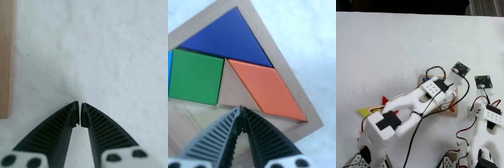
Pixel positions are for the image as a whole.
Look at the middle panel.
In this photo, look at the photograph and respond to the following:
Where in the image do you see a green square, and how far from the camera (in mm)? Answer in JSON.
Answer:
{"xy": [195, 80], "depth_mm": 113}

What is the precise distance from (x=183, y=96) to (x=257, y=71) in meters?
0.057

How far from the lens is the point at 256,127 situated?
102mm

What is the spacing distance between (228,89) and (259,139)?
1.70 inches

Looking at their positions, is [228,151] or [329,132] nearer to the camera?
[228,151]

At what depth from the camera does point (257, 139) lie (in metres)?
0.093

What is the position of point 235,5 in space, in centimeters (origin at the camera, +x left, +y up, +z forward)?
(1.1, 5.2, 10.5)

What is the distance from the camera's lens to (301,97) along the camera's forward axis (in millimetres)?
121

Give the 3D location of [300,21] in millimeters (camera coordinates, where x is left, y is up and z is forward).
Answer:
(-36, 46, 118)

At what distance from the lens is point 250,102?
0.119 meters

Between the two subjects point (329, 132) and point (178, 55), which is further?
point (329, 132)

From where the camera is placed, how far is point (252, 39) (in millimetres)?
109

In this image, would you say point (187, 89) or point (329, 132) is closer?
point (187, 89)

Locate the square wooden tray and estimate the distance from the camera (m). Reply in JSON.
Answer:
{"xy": [295, 87], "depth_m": 0.119}

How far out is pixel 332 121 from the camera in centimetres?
13.6

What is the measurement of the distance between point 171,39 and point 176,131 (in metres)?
0.074

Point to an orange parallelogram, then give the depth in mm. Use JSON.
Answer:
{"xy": [267, 89], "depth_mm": 116}

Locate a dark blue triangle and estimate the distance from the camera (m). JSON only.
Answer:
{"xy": [226, 37], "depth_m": 0.108}

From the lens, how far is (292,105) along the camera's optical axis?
120 millimetres

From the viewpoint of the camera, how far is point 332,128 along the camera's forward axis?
0.450 ft
